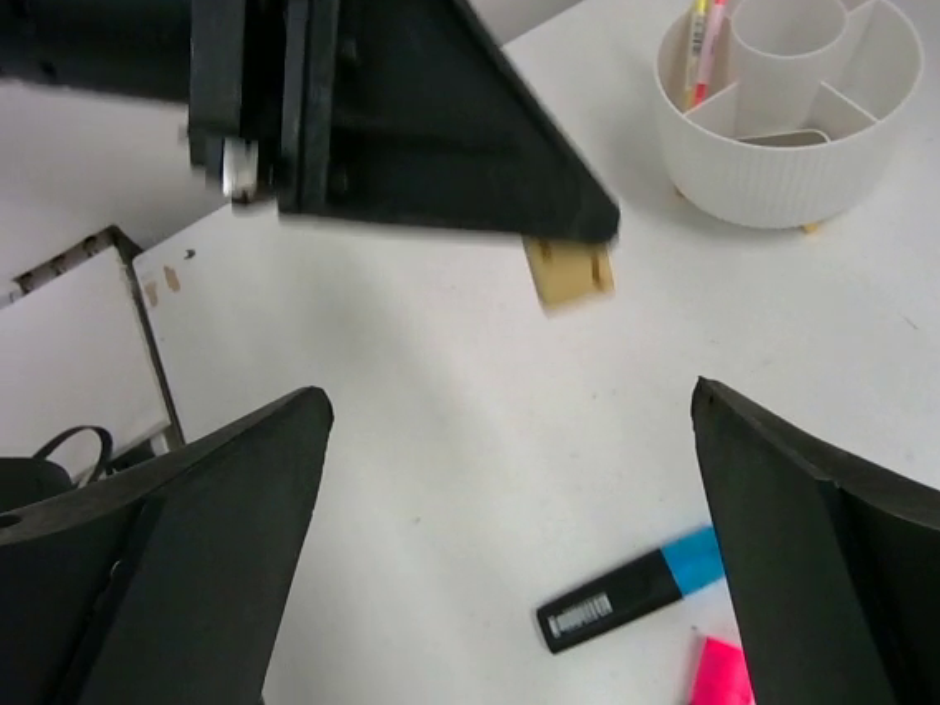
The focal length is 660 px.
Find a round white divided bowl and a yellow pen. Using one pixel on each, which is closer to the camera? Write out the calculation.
Round white divided bowl: pixel (818, 62), depth ~ 34.7 cm
Yellow pen: pixel (697, 32), depth ~ 40.9 cm
Compare the depths: 34.7 < 40.9
Closer to the camera: round white divided bowl
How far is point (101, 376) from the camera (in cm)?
47.5
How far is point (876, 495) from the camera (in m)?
0.081
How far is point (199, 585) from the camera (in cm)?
9.2
